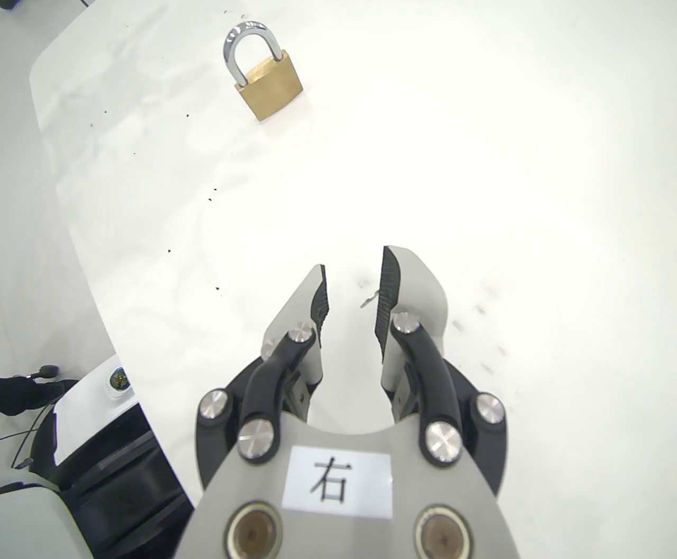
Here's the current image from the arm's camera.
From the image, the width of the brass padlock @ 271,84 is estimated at 40 millimetres.
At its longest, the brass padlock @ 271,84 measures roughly 61 millimetres.
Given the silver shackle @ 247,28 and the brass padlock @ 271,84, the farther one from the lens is the brass padlock.
